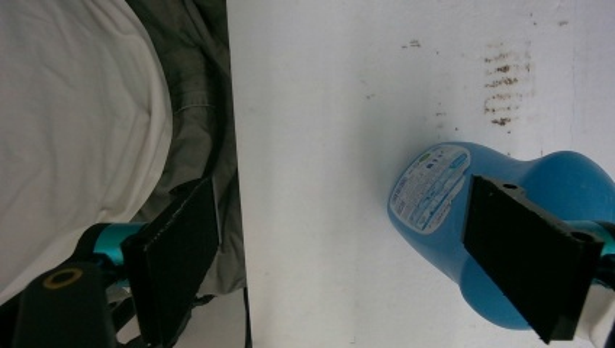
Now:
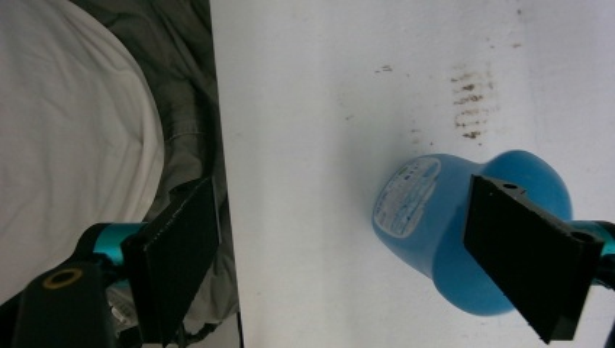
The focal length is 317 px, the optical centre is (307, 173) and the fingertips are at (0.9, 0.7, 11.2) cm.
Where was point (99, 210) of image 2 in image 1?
[106, 185]
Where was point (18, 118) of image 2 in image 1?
[16, 87]
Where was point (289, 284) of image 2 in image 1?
[297, 266]
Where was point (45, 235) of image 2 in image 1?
[51, 211]
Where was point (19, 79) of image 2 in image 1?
[16, 42]
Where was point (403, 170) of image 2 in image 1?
[425, 156]
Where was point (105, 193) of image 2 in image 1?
[112, 167]
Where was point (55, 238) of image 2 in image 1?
[62, 214]
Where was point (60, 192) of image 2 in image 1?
[65, 166]
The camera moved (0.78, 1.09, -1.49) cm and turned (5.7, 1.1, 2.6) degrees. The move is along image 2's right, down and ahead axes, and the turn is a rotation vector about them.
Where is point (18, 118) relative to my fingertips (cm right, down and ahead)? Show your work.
Match in image 1: (16, 87)
Lens distortion: small
Without the rotation = (16, 87) rotated by (-5.7, -1.1, -2.6) degrees = (8, 132)
Parallax in y = 132 - 118 = 14 px
Pixels from centre = 132 - 173 = -41 px
Depth = (focal length · move down - pixels from centre · move ahead) / parallax = (317 · 1.09 - (-41) · (-1.49)) / 14 = (345.53 - 61.09) / 14 = 284.44 / 14 = 20.3 cm
Right of the camera ≈ -18.7 cm
Down from the camera ≈ -3.6 cm
From the fingertips = (right, down, depth) - fingertips = (-18.7, -3.6, 20.3) - (0.9, 0.7, 11.2) = (-19.6, -4.3, 9.1) cm
Between the fingers? no
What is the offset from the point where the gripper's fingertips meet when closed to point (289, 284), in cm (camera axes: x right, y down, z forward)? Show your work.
Match in image 1: (297, 266)
Lens distortion: small
Without the rotation = (297, 266) rotated by (-5.7, -1.1, -2.6) degrees = (296, 302)
Parallax in y = 302 - 284 = 18 px
Pixels from centre = 302 - 173 = 129 px
Depth = (focal length · move down - pixels from centre · move ahead) / parallax = (317 · 1.09 - 129 · (-1.49)) / 18 = (345.53 - (-192.21)) / 18 = 537.74 / 18 = 29.9 cm
Right of the camera = (x - centre x) · depth / focal length = (289 - 307) · 29.9 / 317 = -1.7 cm
Down from the camera = (y - centre y) · depth / focal length = (284 - 173) · 29.9 / 317 = 10.5 cm
From the fingertips = (right, down, depth) - fingertips = (-1.7, 10.5, 29.9) - (0.9, 0.7, 11.2) = (-2.6, 9.8, 18.7) cm
Between the fingers? no
